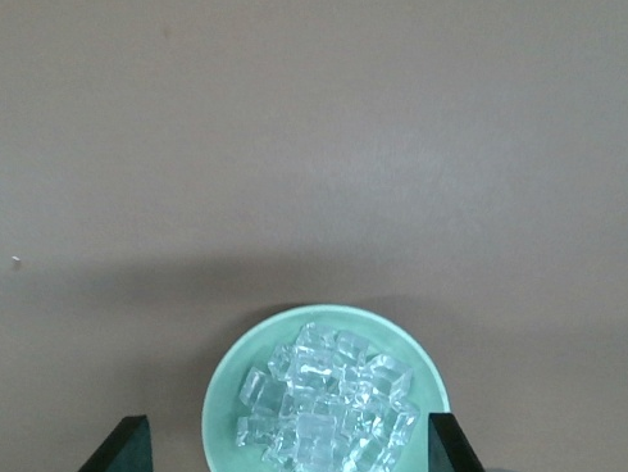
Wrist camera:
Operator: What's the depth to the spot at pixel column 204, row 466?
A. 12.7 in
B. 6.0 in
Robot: A.
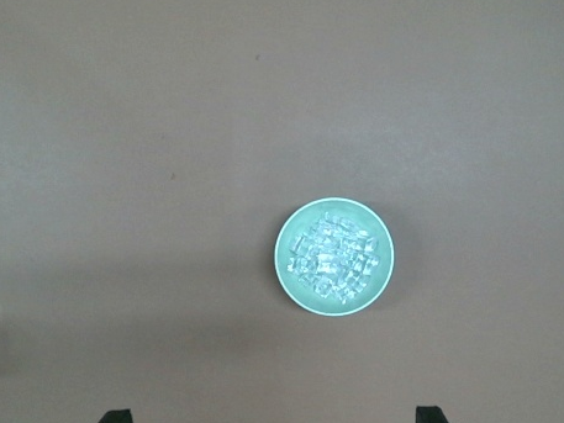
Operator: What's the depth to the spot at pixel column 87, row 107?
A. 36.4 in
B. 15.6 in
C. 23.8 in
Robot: C.
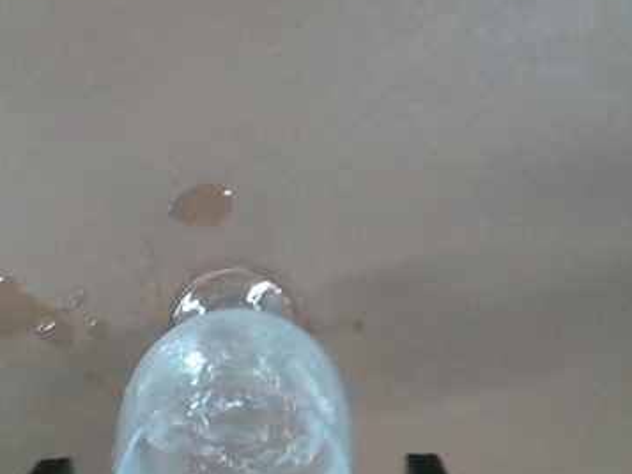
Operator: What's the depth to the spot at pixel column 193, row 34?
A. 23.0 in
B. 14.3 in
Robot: B.
